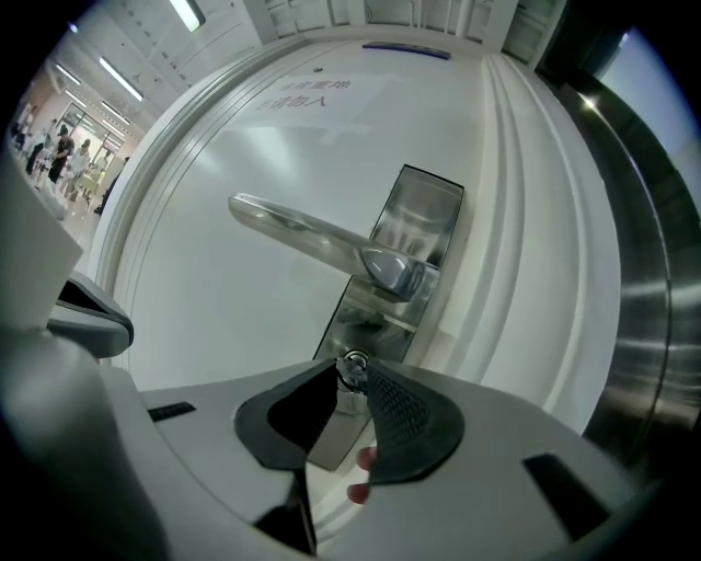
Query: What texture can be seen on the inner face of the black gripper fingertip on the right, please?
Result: A fine grid of small raised bumps
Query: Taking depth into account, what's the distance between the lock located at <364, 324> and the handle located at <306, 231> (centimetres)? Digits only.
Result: 8.0
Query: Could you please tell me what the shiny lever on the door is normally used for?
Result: It is normally pushed down to unlatch the door so it can be opened.
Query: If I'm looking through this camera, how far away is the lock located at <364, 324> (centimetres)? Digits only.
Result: 12.3
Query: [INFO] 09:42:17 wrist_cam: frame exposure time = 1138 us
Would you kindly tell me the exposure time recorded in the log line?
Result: The recorded exposure time is 1138 us.
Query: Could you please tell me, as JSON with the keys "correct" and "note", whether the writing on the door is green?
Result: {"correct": false, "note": "The writing on the door is red, not green."}
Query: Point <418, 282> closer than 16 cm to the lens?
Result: yes
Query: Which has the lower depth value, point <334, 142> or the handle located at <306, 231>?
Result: handle located at <306, 231>
